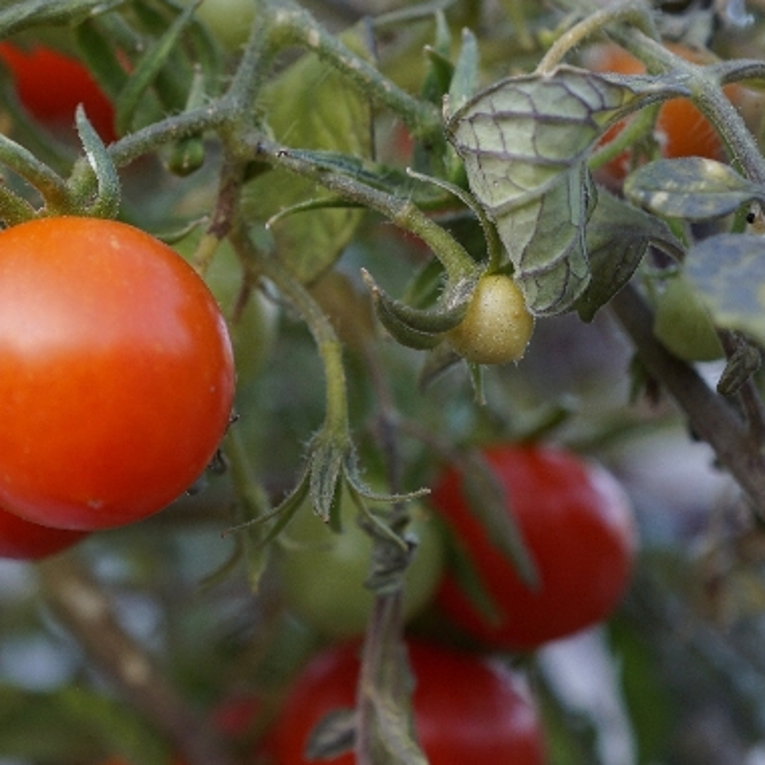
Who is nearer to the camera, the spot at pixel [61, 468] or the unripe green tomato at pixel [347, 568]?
spot at pixel [61, 468]
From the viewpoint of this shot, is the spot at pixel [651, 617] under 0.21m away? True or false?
False.
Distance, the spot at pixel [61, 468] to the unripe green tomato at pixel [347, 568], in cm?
9.7
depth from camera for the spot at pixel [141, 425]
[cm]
20.2
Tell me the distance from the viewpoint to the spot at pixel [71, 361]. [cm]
20.0
